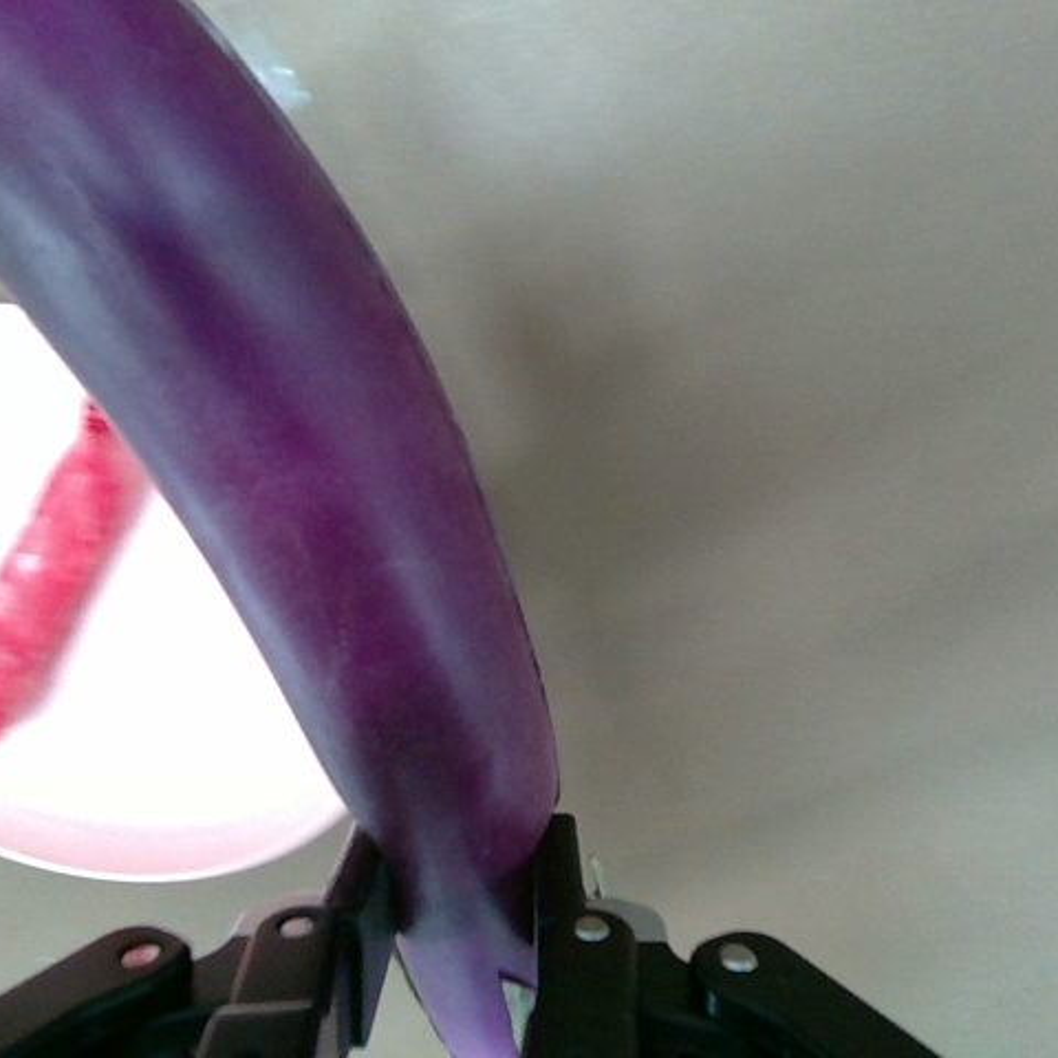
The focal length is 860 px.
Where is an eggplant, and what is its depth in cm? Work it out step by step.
Location: (314, 508)
Opposite edges: (180, 514), (429, 359)
Apparent size = √((429 - 180)² + (514 - 359)²) = 293 px
Actual size ≈ 3.6 cm
Depth = focal length × actual size / apparent size = 860 × 3.6 / 293 = 10.6 cm
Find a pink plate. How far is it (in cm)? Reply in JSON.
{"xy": [184, 805], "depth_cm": 29.8}
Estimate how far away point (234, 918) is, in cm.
33.8
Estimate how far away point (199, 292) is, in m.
0.091
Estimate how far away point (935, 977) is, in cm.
34.5
